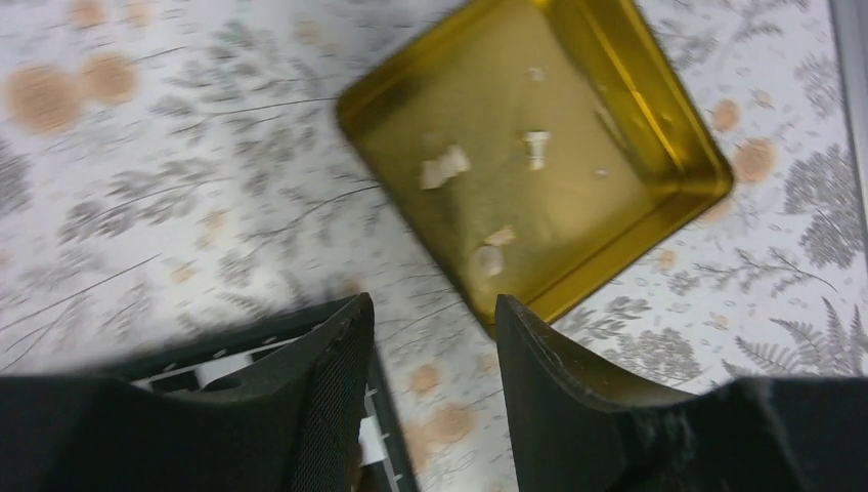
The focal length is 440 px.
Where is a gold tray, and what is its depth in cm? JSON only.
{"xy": [634, 174], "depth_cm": 29.5}
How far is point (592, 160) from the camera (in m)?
0.292
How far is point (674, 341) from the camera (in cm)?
31.9
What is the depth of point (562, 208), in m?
0.294
